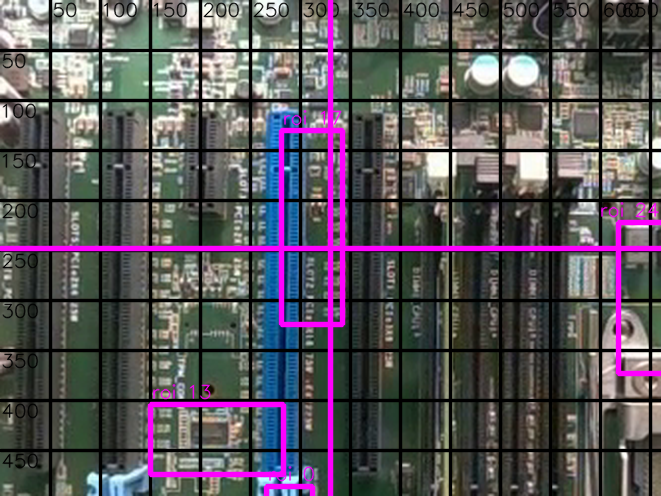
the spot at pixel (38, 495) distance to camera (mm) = 205
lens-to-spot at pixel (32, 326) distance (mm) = 203
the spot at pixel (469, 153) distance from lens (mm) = 201
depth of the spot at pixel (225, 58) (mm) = 212
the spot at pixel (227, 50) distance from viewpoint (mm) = 212
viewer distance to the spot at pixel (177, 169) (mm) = 210
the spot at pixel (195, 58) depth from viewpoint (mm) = 213
